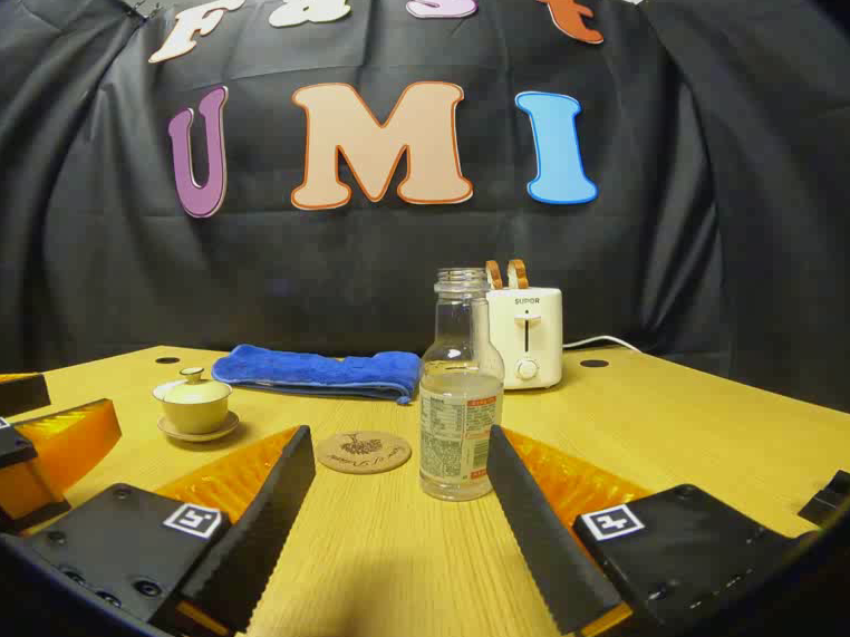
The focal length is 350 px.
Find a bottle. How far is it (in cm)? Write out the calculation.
Pixel: (464, 368)
Edge pixels: (419, 383), (502, 384)
Span in the image = sqrt((502 - 419)**2 + (384 - 383)**2) = 83 px
True span ~ 6.1 cm
Distance from the camera = focal length * true span / span in the image = 350 * 6.1 / 83 = 25.7 cm
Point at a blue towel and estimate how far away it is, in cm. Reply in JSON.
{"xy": [305, 374], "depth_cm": 53.9}
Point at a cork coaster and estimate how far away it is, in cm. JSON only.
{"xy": [355, 452], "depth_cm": 33.6}
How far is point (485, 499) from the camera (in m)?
0.244
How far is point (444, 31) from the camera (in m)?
0.755
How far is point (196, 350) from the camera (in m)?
0.747
